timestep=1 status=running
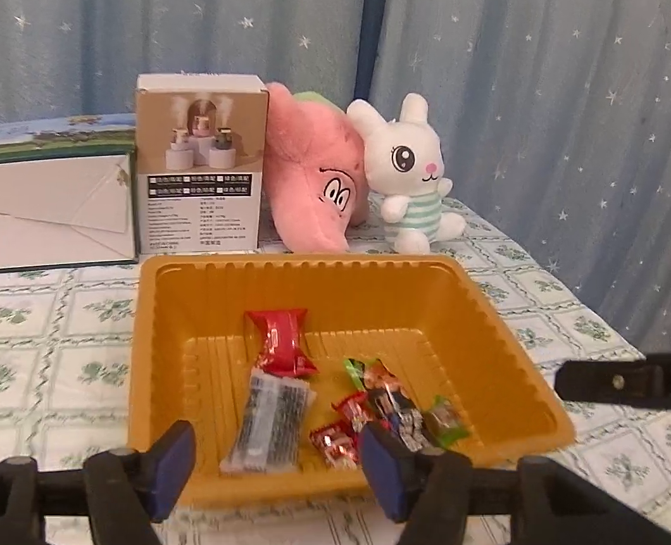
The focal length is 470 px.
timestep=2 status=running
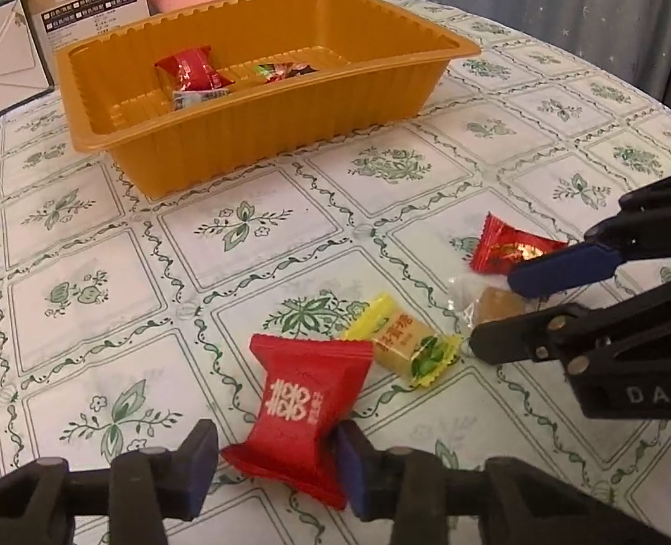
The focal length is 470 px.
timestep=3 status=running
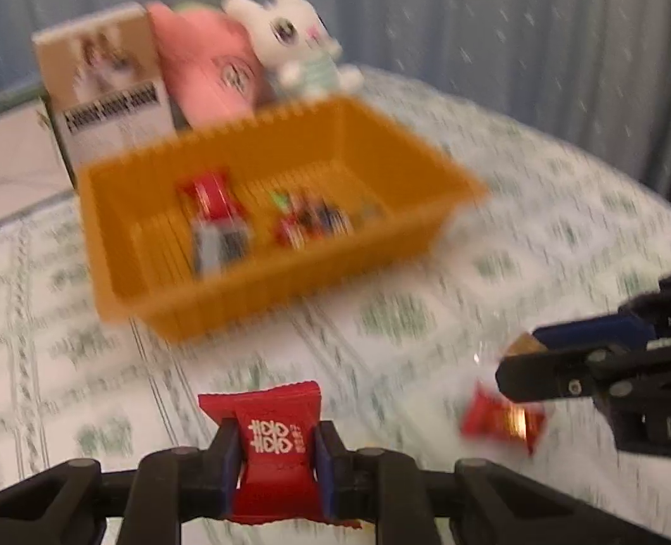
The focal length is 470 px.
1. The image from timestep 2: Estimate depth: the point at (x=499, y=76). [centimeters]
40.5
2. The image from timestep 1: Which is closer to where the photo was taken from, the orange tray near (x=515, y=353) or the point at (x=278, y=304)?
orange tray near (x=515, y=353)
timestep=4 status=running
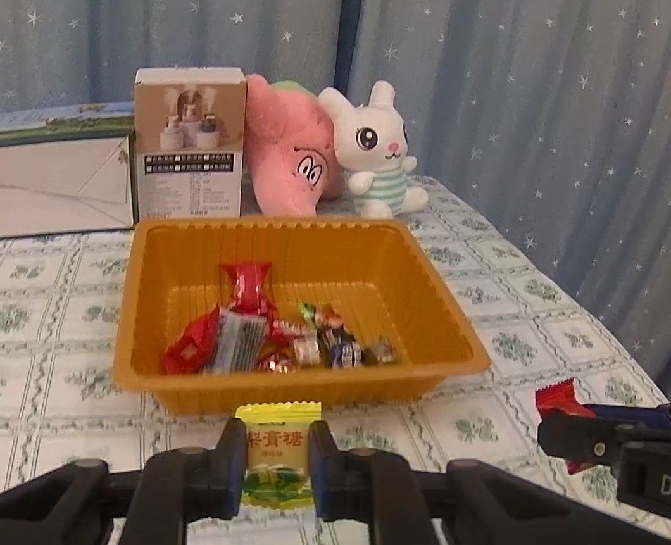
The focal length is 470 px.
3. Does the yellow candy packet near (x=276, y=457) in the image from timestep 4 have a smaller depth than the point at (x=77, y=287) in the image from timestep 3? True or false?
true
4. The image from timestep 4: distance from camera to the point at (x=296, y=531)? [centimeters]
26.4
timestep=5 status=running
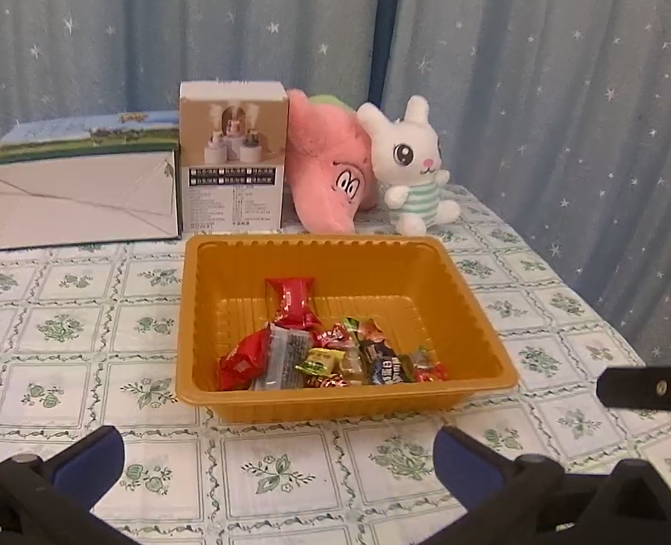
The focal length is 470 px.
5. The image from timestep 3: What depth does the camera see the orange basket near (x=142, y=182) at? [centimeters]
38.5
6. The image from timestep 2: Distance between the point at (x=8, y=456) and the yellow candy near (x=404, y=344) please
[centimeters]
17.8
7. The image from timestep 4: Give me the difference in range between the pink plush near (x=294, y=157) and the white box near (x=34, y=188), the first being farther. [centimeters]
11.8
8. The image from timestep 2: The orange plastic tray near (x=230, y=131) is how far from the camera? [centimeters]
25.6
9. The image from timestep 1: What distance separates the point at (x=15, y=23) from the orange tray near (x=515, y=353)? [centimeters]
83.9
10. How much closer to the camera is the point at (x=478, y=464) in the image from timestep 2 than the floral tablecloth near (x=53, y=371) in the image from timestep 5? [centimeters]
20.4
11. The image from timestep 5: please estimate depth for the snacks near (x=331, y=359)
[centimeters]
40.0
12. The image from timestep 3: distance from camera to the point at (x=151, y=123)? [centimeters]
50.5
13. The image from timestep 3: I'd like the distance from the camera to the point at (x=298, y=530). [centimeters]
20.3
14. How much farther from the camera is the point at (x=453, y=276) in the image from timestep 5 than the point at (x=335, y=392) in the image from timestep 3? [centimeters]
19.9
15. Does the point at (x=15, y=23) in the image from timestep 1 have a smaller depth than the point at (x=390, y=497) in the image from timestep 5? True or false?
false
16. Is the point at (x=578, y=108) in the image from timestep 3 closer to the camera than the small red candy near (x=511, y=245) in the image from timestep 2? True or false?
false
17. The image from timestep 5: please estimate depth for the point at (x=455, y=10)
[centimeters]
68.4
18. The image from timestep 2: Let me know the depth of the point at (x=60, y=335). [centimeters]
20.2
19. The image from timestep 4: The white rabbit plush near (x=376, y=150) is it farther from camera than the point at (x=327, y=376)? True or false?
true
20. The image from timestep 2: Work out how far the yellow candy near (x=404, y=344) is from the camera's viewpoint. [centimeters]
18.8
